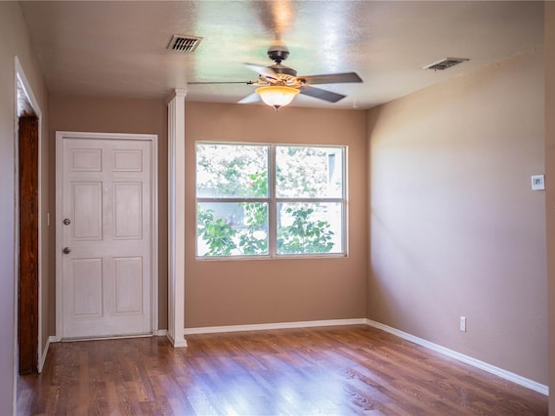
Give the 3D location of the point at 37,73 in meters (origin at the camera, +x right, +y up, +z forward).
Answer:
(-1.86, 1.04, 4.41)

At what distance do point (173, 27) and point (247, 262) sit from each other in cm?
310

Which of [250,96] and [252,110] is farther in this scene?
[252,110]

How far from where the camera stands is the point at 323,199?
21.4 ft

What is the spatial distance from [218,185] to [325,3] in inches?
126

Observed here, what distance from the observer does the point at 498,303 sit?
4.48 meters

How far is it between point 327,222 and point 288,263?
2.25ft

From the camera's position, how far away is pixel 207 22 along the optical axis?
3540 millimetres

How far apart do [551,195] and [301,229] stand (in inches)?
149

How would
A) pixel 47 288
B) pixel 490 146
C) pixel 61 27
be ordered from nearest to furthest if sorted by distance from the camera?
pixel 61 27
pixel 490 146
pixel 47 288

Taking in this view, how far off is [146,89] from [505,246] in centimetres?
348

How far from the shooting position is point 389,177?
20.1ft

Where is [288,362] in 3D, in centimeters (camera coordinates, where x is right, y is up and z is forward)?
(10, -132, 484)

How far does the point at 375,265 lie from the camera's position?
21.0ft

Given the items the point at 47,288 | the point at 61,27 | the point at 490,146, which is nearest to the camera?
the point at 61,27

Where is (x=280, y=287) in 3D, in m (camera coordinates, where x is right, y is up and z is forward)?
(0.04, -0.88, 6.30)

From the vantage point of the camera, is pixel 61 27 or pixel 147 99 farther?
pixel 147 99

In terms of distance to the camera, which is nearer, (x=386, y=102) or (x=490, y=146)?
(x=490, y=146)

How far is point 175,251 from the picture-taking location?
546 cm

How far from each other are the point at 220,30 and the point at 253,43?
34 centimetres

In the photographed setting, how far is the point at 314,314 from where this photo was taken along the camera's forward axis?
6.41m

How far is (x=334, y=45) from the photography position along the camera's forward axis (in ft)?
13.2

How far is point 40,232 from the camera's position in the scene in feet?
14.8
